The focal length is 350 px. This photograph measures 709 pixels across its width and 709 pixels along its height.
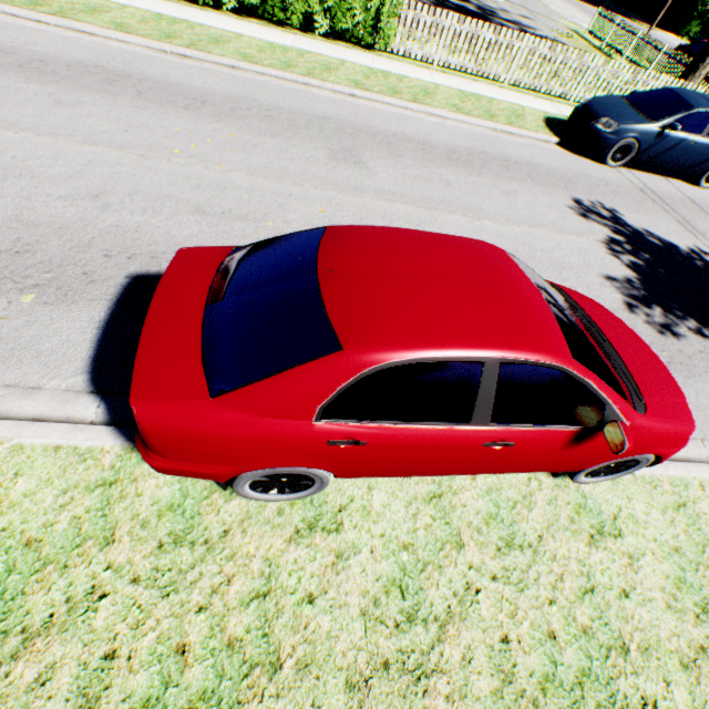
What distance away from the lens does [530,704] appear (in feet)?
8.04

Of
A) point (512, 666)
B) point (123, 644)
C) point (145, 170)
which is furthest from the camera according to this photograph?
point (145, 170)

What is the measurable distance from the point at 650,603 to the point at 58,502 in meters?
4.79

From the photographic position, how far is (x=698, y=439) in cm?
438

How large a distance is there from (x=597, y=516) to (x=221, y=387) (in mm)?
3616

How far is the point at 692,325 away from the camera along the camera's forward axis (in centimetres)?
579

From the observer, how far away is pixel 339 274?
2.32 metres

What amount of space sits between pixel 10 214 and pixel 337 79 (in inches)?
304

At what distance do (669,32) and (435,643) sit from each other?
181ft

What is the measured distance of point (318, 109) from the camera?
7723 mm

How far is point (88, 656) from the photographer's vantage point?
2.15 m

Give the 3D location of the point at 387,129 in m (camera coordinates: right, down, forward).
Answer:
(0.72, -4.99, 7.85)

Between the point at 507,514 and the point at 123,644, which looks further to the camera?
the point at 507,514

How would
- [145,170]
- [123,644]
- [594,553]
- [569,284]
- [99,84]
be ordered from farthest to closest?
[99,84] → [569,284] → [145,170] → [594,553] → [123,644]

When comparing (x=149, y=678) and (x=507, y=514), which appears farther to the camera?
(x=507, y=514)

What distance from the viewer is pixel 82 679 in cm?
209

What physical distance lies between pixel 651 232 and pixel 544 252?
11.2 feet

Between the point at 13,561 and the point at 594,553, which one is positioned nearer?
the point at 13,561

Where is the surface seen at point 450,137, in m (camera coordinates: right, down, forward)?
(2.24, -5.07, 8.30)

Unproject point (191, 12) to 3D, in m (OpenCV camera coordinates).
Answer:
(-4.31, -9.02, 9.35)

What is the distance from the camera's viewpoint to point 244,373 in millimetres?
2055

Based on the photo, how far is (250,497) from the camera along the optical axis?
2.71 m

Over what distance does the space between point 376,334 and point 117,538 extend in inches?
92.3
